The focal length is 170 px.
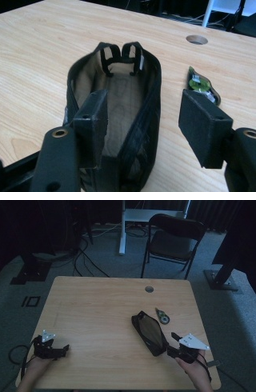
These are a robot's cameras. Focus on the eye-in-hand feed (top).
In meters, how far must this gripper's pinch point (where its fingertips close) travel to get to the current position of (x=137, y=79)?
0.187

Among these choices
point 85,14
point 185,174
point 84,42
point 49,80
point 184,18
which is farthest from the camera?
point 184,18

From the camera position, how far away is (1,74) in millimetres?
305

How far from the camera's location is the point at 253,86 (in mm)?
287

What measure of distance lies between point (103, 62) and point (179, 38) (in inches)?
8.87

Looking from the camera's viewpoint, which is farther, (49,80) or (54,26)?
(54,26)

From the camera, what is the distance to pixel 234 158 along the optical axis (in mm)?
67

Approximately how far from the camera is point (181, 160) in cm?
19.5

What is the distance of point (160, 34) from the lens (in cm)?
42.5

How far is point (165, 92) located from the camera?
275 mm

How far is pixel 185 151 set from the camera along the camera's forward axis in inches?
7.97

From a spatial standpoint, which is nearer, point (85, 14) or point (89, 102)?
point (89, 102)

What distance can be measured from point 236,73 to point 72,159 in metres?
0.341

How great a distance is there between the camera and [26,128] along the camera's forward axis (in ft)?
0.732

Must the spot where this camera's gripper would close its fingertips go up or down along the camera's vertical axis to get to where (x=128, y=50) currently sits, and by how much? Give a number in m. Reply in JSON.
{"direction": "up", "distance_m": 0.078}

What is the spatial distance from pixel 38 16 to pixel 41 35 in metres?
0.141

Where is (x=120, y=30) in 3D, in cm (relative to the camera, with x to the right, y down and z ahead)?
(-1.9, -16.4, 43.8)

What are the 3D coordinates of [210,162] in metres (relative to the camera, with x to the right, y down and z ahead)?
(0.037, 0.030, 0.077)

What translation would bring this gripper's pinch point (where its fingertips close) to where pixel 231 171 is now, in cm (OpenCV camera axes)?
(3.3, 2.3, -4.4)

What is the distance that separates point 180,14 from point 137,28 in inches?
76.04

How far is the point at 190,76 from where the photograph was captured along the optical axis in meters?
0.285

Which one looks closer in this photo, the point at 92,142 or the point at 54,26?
the point at 92,142

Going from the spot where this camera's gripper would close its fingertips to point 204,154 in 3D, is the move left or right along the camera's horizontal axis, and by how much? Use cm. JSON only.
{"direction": "right", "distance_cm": 2.6}

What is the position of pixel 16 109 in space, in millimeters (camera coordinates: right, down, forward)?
(-159, 19, 246)

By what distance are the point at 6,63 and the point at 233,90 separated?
0.408 metres

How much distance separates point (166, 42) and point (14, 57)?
325 mm

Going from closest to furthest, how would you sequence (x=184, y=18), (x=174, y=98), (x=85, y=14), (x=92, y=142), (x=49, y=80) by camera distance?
(x=92, y=142) < (x=174, y=98) < (x=49, y=80) < (x=85, y=14) < (x=184, y=18)
